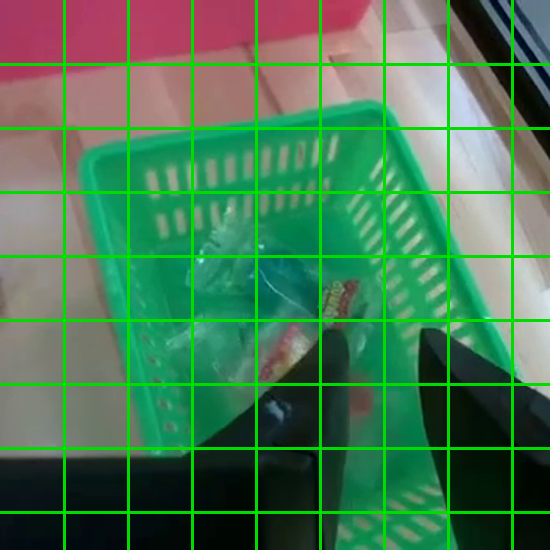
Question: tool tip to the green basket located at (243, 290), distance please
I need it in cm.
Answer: 10.9 centimeters

